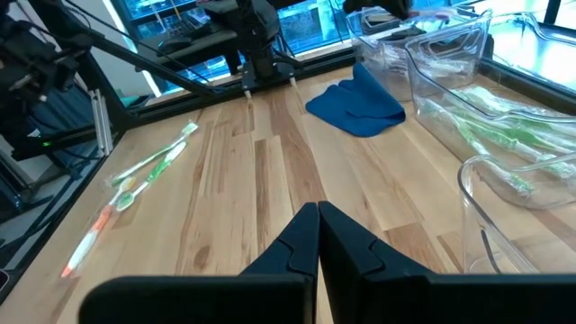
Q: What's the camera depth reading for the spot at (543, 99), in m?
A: Somewhere near 0.389 meters.
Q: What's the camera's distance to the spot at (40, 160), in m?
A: It's about 2.579 meters away.
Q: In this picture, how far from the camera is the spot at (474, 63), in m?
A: 0.474 meters, roughly.
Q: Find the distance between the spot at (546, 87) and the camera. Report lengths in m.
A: I'd estimate 0.392 meters.
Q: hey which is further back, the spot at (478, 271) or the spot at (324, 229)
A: Probably the spot at (478, 271).
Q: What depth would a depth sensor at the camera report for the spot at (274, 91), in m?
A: Depth: 0.658 meters.
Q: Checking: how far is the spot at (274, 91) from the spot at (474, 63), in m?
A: approx 0.387 meters
